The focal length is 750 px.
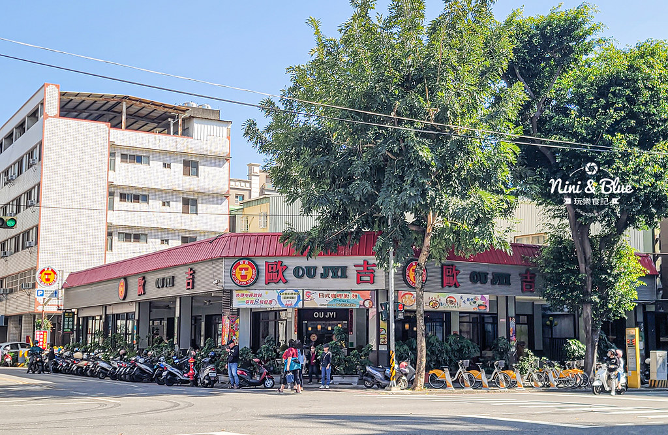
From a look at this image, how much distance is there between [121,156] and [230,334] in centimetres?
3092

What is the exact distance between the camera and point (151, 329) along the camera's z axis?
3959 cm

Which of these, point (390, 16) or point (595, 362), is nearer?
point (390, 16)

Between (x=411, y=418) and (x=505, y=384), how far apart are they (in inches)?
558

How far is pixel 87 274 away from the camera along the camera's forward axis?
45.7 metres

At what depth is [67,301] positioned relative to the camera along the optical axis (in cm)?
4897

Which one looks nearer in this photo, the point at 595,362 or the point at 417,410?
the point at 417,410

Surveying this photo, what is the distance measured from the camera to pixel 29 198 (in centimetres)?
5769

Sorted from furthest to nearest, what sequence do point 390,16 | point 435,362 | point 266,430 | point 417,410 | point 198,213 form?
point 198,213 → point 435,362 → point 390,16 → point 417,410 → point 266,430

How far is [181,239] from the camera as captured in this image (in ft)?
197

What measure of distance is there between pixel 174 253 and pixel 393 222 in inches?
528

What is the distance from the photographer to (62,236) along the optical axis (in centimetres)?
5509

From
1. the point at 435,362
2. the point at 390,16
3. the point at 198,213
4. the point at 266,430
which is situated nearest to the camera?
the point at 266,430

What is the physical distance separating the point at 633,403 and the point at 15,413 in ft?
50.9

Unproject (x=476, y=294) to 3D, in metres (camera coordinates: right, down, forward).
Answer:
(6.30, 3.39, 32.97)

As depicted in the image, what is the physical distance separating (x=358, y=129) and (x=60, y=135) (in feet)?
122

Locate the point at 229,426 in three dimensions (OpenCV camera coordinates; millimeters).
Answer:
(-1903, 3813, 13656)

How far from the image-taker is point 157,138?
59.2 meters

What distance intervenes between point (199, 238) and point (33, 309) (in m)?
13.7

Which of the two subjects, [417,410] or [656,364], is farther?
[656,364]

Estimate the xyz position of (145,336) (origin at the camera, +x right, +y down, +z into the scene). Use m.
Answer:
(-9.99, 6.27, 39.50)

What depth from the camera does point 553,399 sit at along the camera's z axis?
864 inches

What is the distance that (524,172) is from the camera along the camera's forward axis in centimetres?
2897
